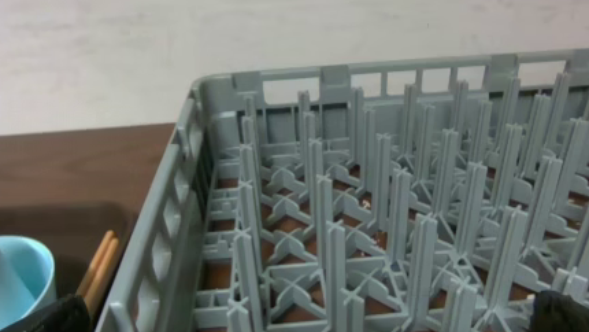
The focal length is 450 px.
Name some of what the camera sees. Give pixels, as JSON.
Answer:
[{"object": "grey rack", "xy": [417, 199]}]

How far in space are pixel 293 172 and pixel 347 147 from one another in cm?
7.4

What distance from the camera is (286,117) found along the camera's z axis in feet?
1.561

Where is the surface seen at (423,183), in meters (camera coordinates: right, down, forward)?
(0.125, 0.017, 0.426)

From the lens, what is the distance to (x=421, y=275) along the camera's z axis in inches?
10.65

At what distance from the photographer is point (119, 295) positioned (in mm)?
199

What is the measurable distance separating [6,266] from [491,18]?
1.882ft

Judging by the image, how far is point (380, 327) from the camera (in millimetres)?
281

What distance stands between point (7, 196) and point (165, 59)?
24.0 centimetres

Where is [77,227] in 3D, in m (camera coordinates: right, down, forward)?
(-0.202, 0.057, 0.415)

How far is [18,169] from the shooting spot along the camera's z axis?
0.526 metres

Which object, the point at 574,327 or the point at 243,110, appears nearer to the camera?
the point at 574,327

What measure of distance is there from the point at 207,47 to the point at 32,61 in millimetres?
223

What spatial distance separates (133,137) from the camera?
57.9cm

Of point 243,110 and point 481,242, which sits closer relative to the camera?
point 481,242

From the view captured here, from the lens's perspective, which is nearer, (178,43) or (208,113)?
(208,113)

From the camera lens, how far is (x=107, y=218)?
1.384ft

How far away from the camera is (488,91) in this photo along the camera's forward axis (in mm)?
463
